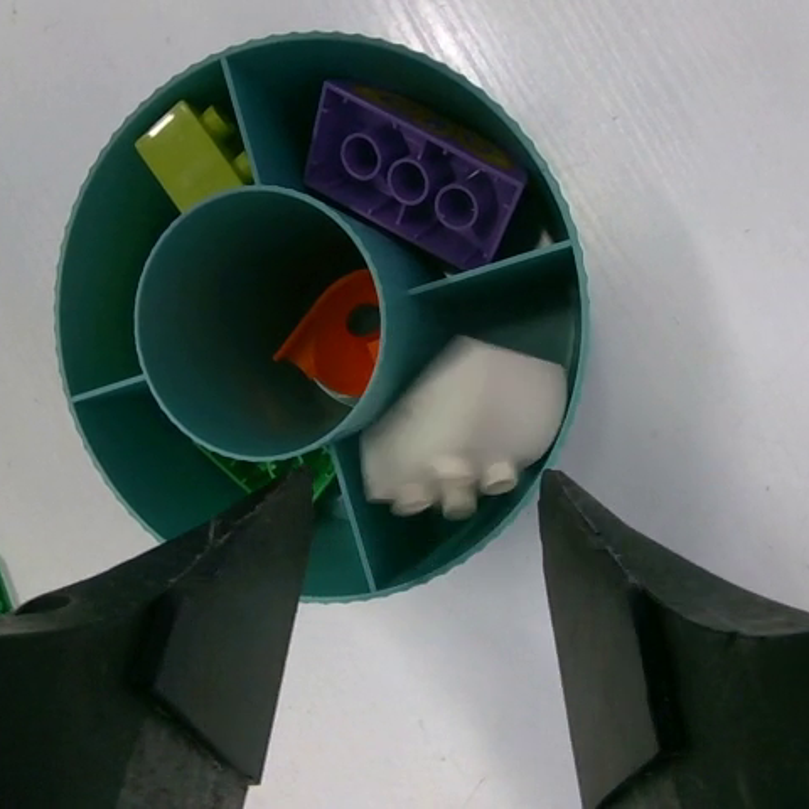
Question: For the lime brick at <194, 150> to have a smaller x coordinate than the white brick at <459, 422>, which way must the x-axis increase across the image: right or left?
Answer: Right

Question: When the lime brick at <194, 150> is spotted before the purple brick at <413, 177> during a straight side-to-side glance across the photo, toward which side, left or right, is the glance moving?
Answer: Right

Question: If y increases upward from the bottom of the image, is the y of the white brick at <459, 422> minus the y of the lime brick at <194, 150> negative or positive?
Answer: Negative

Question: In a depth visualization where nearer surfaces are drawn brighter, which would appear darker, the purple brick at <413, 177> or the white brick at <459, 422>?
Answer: The purple brick

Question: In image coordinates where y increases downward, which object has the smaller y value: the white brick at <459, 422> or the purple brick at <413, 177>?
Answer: The purple brick

